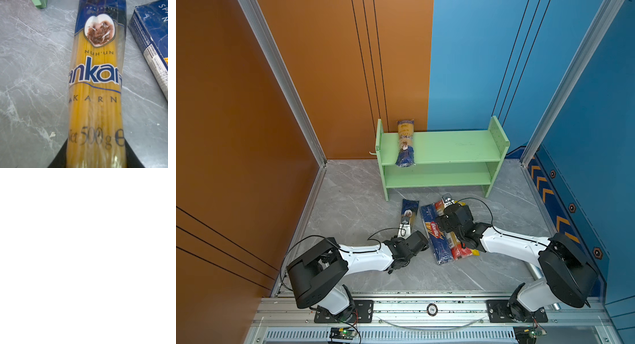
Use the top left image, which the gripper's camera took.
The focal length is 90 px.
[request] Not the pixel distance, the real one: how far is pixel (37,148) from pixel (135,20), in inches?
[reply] about 8.3 inches
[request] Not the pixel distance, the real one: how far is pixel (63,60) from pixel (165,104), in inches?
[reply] about 6.3 inches
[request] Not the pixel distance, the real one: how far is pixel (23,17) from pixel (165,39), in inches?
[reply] about 9.6 inches
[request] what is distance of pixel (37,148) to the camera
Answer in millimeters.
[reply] about 128 millimeters
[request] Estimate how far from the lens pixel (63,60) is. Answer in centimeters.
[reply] about 15.8 centimeters
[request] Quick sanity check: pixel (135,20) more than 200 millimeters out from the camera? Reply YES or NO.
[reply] NO
